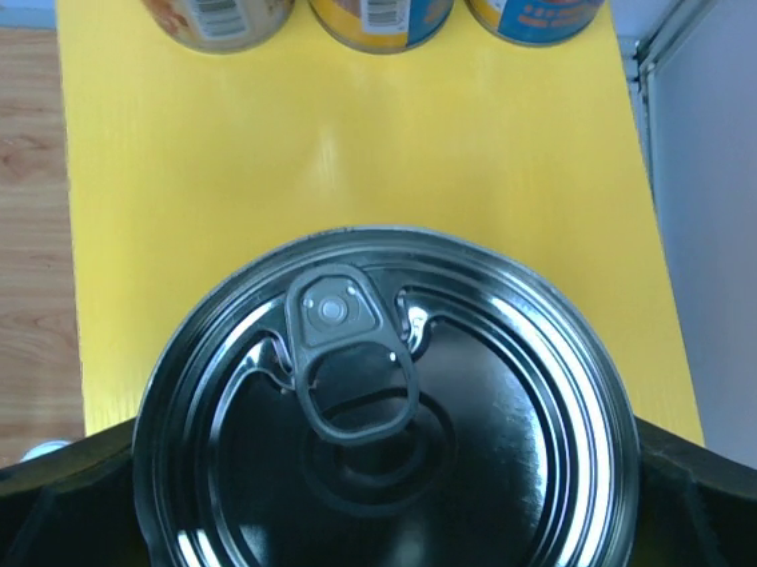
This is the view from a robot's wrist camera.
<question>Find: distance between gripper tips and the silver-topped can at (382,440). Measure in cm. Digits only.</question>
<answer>6.3</answer>
